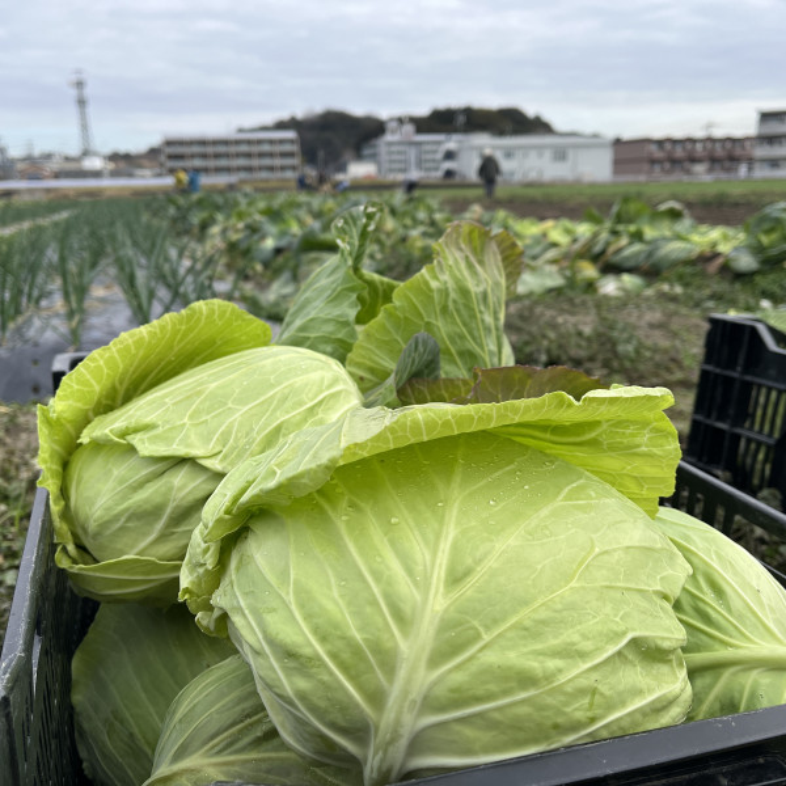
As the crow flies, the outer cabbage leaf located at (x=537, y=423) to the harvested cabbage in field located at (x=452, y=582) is 8.3 centimeters.
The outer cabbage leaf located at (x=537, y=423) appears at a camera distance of 52.3 centimeters.
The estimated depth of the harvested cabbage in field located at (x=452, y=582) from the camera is 52.0 centimeters.
